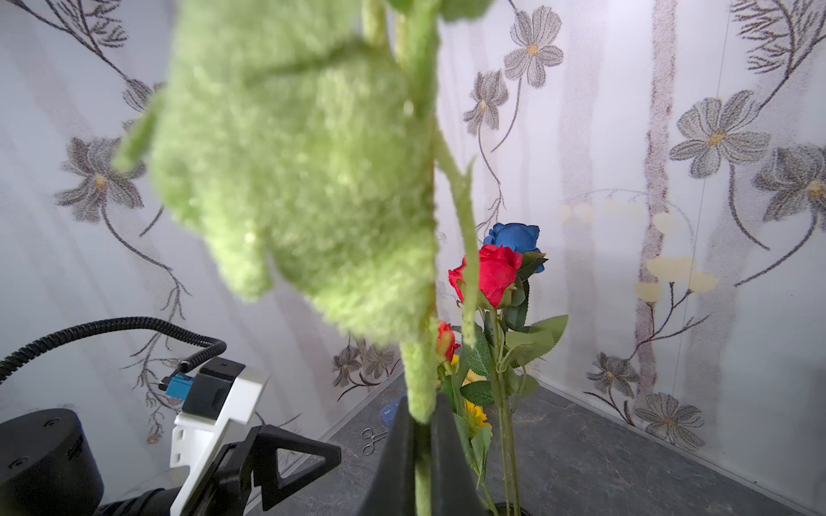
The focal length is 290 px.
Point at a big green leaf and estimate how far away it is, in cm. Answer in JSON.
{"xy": [529, 345], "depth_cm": 28.6}
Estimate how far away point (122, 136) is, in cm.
45.0
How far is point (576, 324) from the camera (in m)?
0.61
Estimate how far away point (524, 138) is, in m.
0.56
